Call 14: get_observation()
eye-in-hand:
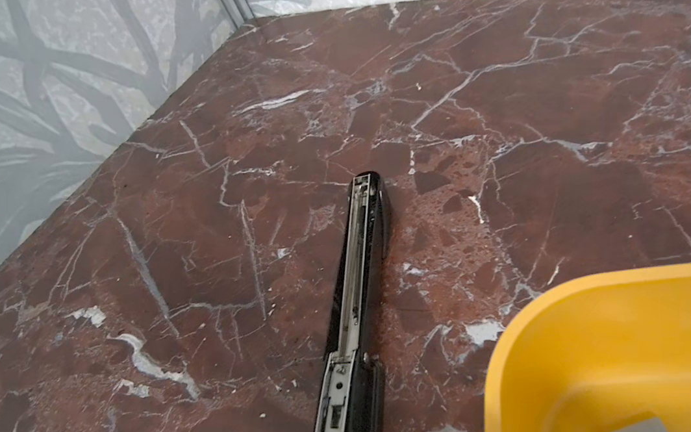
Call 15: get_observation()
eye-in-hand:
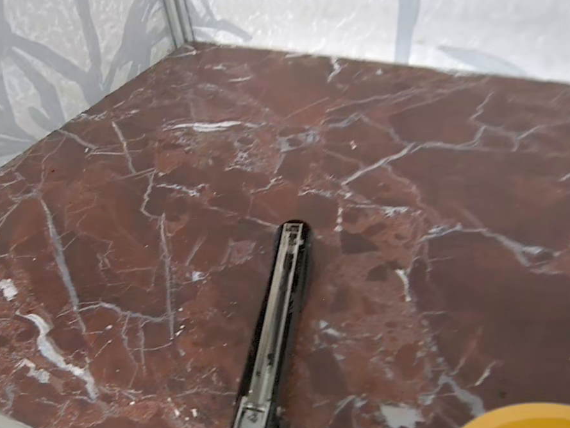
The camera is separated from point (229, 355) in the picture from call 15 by 29 centimetres.
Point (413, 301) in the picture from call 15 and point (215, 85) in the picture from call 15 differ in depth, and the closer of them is point (413, 301) in the picture from call 15.
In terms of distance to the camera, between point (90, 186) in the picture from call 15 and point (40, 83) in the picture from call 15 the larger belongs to point (40, 83) in the picture from call 15.
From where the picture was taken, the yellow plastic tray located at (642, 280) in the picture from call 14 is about 16 centimetres away.
